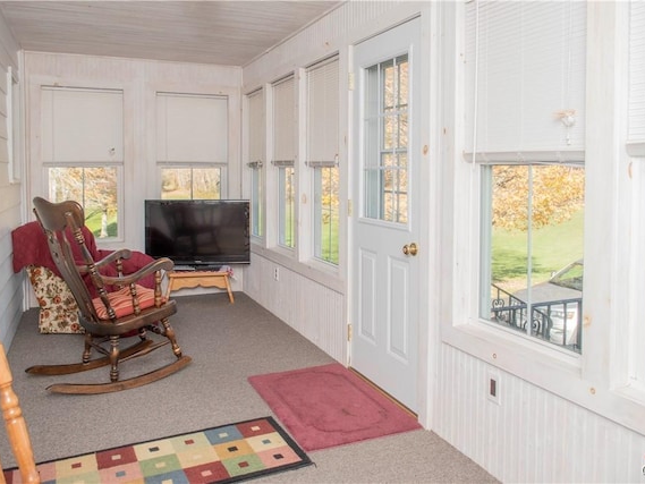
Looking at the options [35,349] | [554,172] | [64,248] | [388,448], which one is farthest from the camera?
[35,349]

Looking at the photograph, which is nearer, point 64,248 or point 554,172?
point 554,172

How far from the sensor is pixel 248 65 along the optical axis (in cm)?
640

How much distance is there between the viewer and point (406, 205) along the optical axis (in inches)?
139

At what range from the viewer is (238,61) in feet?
21.0

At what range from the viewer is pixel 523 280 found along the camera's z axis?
2.68 meters

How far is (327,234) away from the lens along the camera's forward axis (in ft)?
16.0

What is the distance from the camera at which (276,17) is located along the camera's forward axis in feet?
15.4

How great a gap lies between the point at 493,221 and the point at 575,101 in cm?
71

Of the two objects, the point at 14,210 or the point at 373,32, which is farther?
the point at 14,210

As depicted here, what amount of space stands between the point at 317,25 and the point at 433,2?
172 centimetres

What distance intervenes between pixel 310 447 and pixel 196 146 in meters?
4.24

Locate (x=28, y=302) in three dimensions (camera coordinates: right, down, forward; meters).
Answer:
(-2.67, 0.55, 6.00)

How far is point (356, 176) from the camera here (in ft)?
13.4

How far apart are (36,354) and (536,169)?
11.9 ft

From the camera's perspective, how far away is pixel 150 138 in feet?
21.0

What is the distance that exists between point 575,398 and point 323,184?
2.91 meters

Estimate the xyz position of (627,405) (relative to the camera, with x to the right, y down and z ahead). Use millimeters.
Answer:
(948, 507, 2048)

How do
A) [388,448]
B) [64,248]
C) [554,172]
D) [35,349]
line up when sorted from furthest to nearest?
1. [35,349]
2. [64,248]
3. [388,448]
4. [554,172]

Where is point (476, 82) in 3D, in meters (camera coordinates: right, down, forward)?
(0.66, -0.68, 2.81)

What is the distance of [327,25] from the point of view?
14.8ft

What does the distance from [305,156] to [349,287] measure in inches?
50.1

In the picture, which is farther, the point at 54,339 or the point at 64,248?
the point at 54,339
